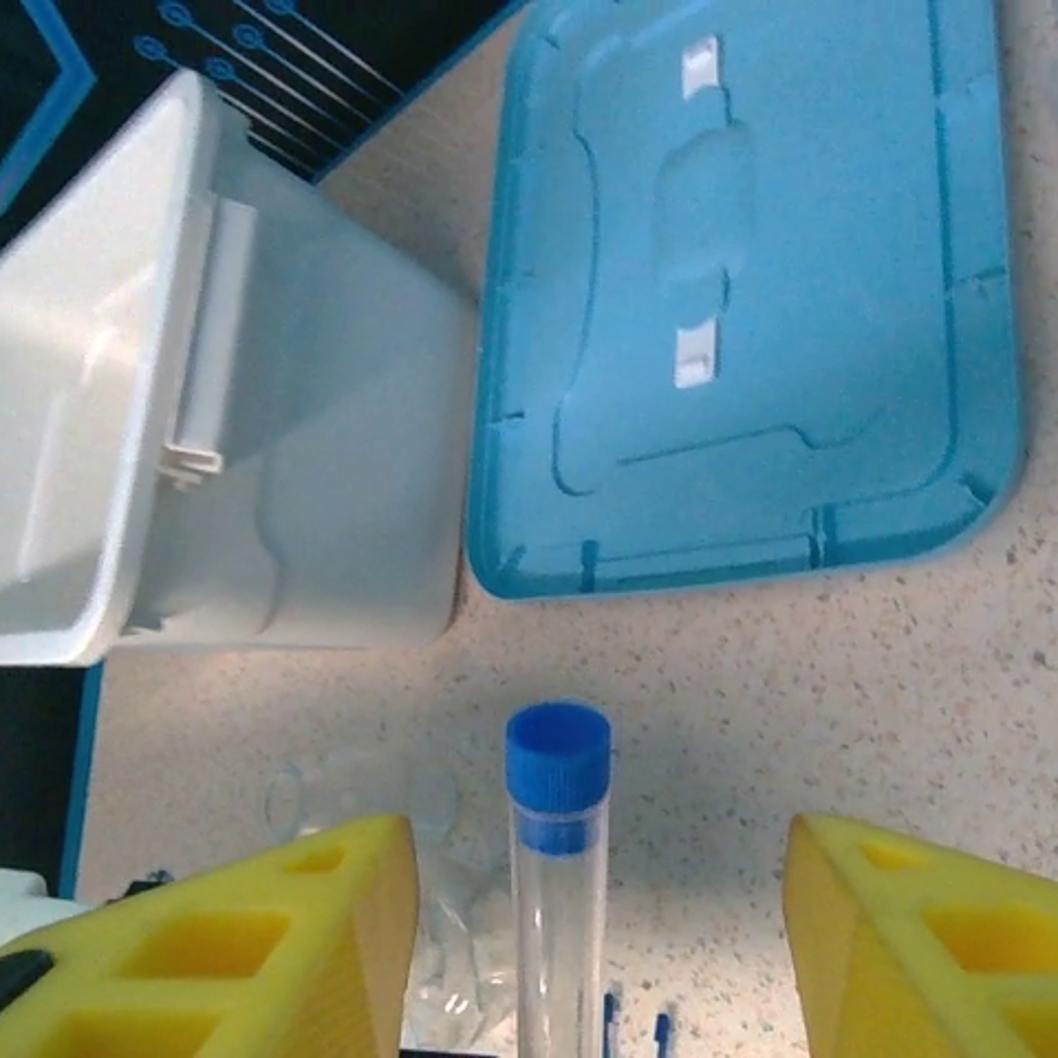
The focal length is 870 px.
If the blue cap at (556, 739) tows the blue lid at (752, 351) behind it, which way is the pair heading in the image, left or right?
left
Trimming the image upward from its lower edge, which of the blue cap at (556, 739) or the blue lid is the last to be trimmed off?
the blue lid
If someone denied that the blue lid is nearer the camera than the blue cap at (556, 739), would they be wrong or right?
right
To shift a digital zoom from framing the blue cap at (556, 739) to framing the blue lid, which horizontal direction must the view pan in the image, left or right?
right
